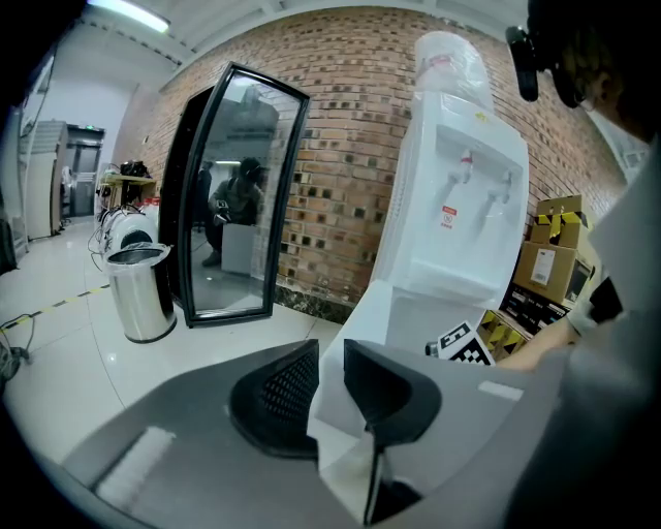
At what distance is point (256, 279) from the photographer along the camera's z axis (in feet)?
2.171

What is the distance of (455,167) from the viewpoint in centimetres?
24.7

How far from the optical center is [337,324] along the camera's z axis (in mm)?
782

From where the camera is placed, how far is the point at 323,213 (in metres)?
0.714

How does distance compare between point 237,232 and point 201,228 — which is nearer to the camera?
point 201,228

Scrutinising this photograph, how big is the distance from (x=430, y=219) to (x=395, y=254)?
0.106m

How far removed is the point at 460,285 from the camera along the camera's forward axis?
269 millimetres

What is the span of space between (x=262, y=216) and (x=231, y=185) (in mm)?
170

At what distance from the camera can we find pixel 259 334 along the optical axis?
23.35 inches

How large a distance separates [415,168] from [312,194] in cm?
54.3

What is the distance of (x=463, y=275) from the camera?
0.910 ft

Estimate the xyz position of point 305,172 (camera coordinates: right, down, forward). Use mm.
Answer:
(-125, -446, 695)

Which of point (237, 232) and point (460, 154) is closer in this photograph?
point (460, 154)

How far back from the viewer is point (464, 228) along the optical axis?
10.63 inches

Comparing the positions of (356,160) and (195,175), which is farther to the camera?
(356,160)

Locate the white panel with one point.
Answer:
(371,314)

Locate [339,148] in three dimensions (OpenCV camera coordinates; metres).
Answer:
(0.040, -0.539, 0.635)

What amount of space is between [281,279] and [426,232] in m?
0.740
